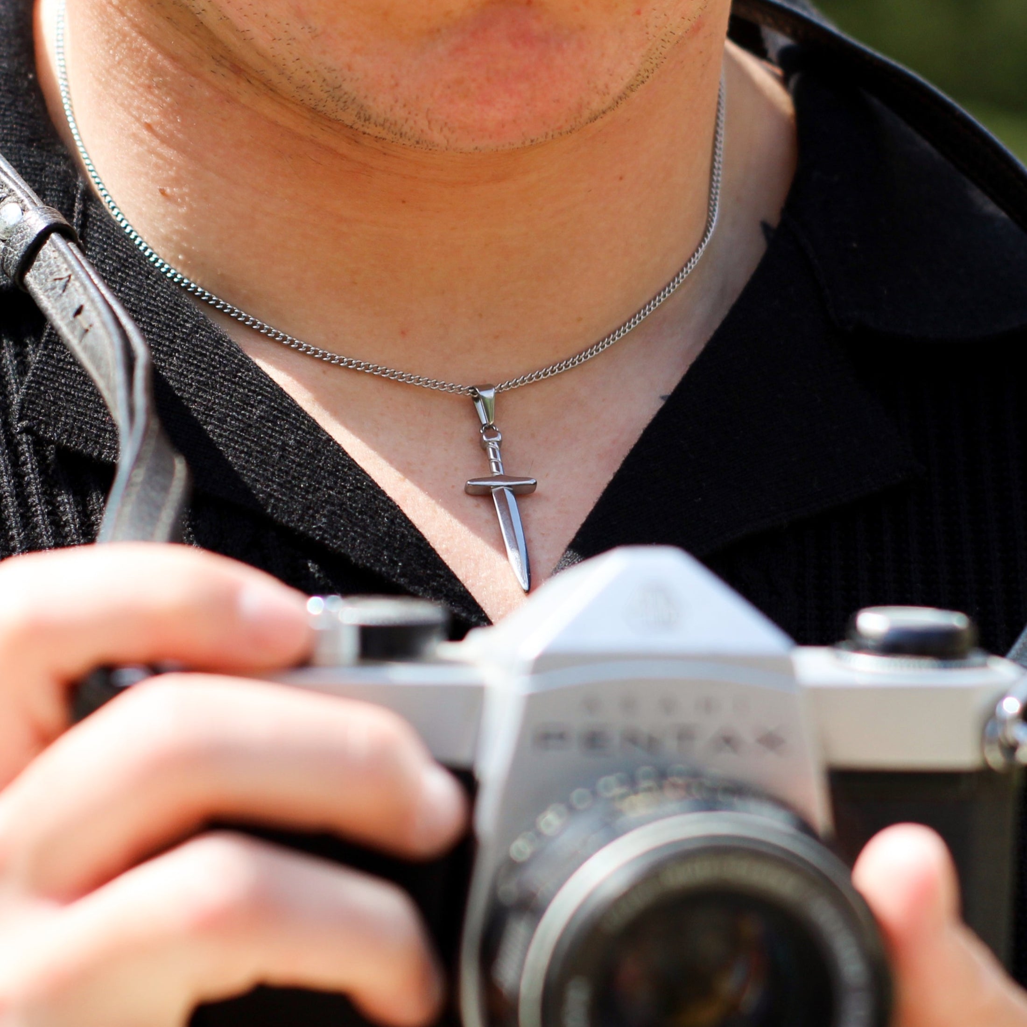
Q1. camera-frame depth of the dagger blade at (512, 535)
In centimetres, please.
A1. Roughly 39.3cm.

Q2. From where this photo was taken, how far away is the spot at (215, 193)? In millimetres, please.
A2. Roughly 401mm.

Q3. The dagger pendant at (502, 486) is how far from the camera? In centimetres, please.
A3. Roughly 39.8cm.

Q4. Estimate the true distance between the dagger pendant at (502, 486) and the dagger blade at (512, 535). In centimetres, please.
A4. Roughly 1.1cm.

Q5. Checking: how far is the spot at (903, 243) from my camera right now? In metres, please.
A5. Roughly 0.441m.

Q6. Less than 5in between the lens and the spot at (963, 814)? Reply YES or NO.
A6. NO.

